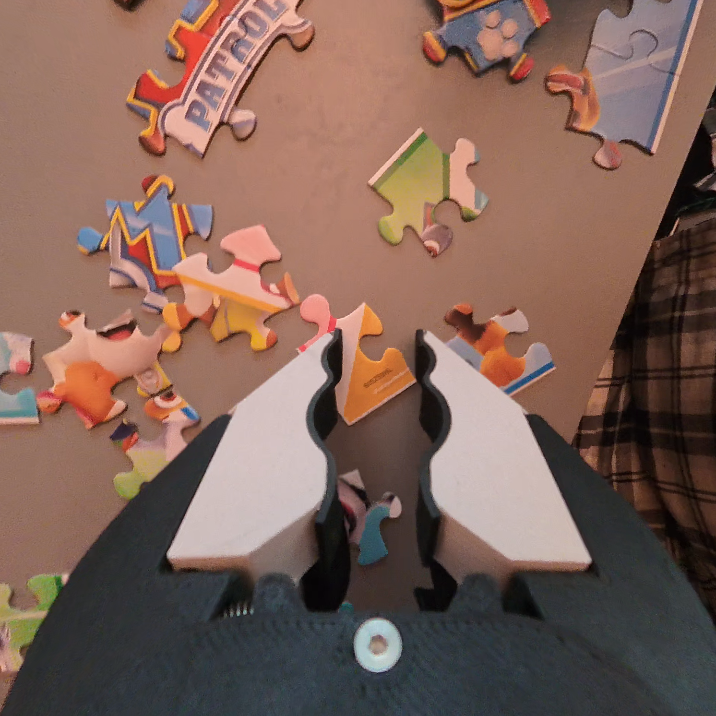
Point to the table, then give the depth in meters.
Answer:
(19, 215), 0.156 meters

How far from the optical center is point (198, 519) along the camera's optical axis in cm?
7.0

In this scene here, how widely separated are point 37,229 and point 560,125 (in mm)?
206

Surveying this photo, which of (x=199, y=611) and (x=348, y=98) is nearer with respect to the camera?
(x=199, y=611)

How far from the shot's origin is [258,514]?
70 mm

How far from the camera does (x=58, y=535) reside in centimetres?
15.8

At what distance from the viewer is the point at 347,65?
0.15m

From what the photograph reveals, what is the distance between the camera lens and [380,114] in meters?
0.15

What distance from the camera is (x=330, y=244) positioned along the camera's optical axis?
0.513 ft

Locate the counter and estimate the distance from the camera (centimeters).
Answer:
(34, 125), 15.5 centimeters

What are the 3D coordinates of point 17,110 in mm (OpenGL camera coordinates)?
(-123, 89, -155)

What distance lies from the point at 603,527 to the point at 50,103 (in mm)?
217

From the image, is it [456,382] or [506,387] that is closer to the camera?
[456,382]

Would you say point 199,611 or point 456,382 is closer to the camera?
point 199,611

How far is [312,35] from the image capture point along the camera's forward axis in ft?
0.50

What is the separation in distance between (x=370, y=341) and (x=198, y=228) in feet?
0.26

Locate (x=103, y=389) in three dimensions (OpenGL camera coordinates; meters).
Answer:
(-0.098, -0.014, -0.157)

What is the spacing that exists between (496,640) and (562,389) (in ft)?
0.44

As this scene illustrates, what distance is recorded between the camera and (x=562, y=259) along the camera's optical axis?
157 millimetres
